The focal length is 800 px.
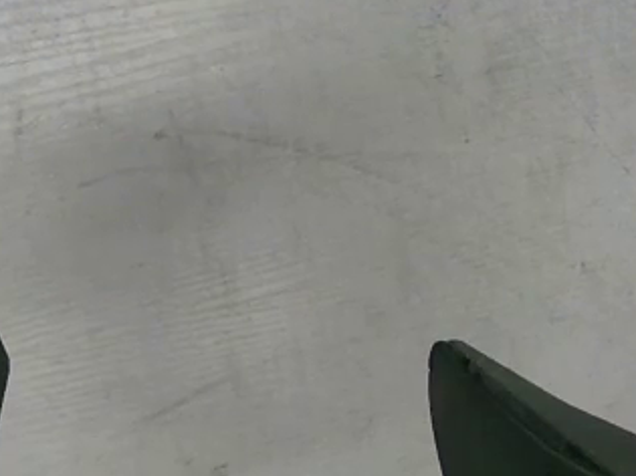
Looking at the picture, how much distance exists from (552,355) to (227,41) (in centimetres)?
17.9

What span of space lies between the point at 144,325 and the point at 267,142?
0.080 meters

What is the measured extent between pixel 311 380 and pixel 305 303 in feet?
0.101

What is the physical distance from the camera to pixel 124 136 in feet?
0.893

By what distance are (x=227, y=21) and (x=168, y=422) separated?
0.485 feet

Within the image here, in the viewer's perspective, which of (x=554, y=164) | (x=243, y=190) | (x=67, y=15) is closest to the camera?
(x=67, y=15)

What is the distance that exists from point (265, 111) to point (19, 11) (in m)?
0.090

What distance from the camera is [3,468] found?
282 mm

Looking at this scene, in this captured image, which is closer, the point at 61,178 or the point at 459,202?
the point at 61,178

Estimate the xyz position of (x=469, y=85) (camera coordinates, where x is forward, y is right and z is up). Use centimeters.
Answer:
(30.0, 5.5, 5.6)

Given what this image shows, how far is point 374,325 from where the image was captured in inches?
12.11

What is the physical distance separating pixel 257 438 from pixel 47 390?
0.082m

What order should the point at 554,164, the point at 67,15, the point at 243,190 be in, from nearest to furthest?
the point at 67,15 < the point at 243,190 < the point at 554,164

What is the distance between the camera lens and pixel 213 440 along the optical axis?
300mm

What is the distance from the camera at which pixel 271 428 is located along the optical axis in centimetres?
30.5

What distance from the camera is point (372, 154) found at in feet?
0.969

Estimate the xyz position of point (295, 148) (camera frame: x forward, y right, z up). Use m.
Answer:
(0.288, -0.008, 0.032)

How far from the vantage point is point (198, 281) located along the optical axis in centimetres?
28.8

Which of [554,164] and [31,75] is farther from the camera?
[554,164]

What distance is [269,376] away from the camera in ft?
0.987

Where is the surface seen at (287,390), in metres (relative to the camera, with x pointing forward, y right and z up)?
(0.304, -0.012, -0.058)

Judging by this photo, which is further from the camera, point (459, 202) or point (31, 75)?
point (459, 202)

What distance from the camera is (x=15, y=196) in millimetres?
267
